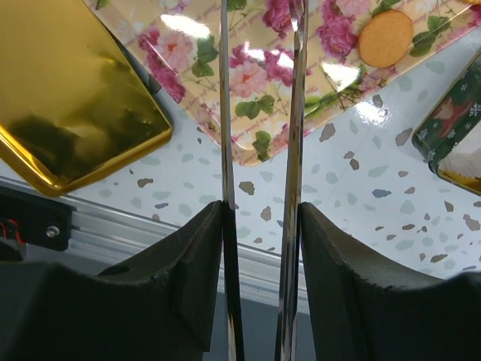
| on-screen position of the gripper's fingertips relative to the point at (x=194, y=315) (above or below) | above |
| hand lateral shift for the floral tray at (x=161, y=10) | left by 79mm |
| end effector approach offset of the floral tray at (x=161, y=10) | 176mm |
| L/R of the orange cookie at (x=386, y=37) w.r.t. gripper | right |
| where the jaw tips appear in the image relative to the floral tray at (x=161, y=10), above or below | below |
